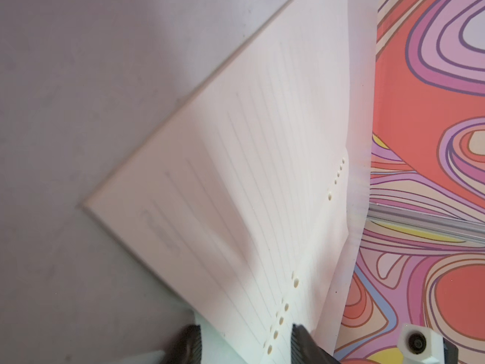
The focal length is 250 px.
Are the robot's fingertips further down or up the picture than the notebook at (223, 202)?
Down
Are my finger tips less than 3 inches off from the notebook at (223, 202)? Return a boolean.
True
